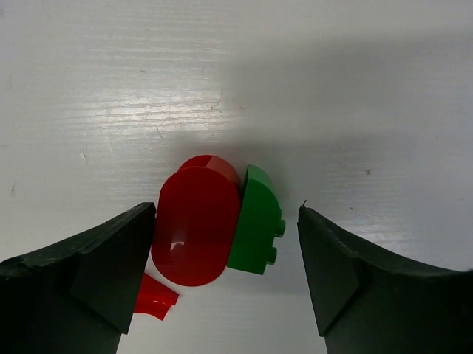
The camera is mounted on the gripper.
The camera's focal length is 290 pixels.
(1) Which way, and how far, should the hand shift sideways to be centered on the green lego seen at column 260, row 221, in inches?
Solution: 0.7 in right.
